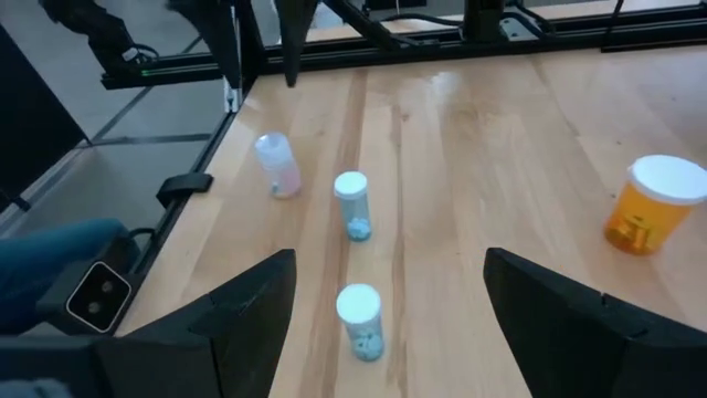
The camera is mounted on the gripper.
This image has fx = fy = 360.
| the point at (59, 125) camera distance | 80 in |
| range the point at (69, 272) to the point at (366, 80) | 17 in |
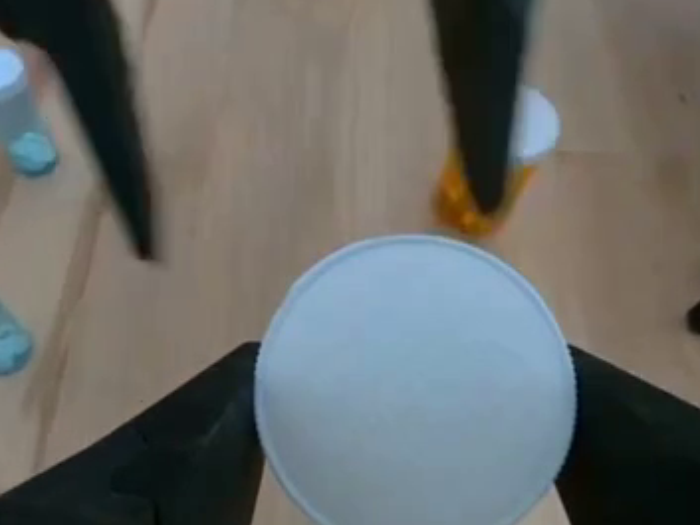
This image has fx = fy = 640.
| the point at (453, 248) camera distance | 4 in |
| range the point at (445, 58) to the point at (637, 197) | 9 in |
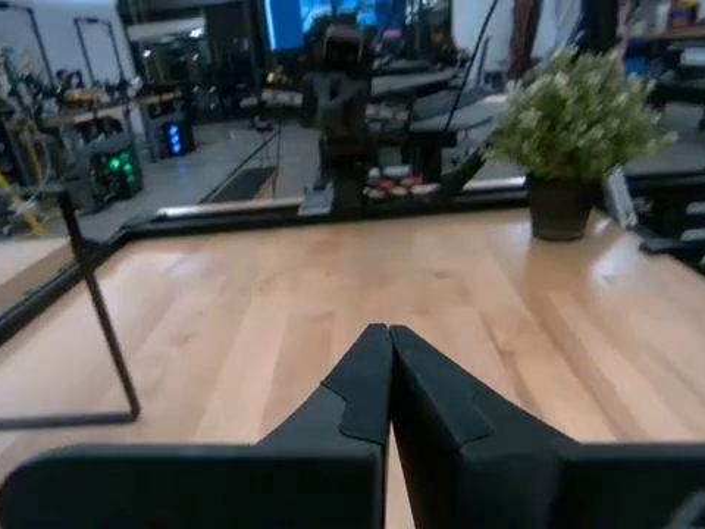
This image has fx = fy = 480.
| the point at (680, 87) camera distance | 31 in |
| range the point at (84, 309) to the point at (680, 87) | 38 in |
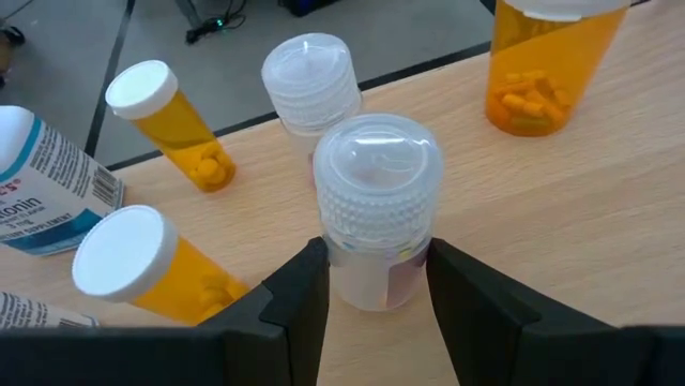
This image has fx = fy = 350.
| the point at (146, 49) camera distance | 87 in |
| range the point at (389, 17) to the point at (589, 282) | 80 in |
